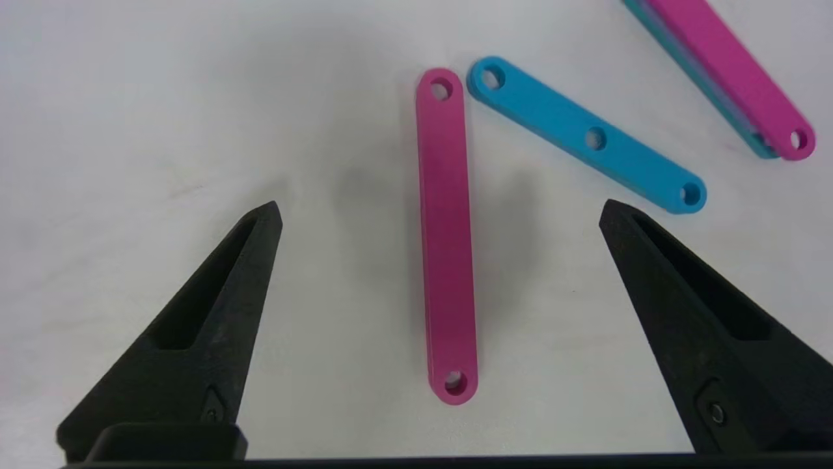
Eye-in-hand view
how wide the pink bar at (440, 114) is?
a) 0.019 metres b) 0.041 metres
a
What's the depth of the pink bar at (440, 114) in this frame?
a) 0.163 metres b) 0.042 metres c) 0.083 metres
a
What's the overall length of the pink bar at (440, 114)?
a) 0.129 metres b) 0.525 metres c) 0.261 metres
a
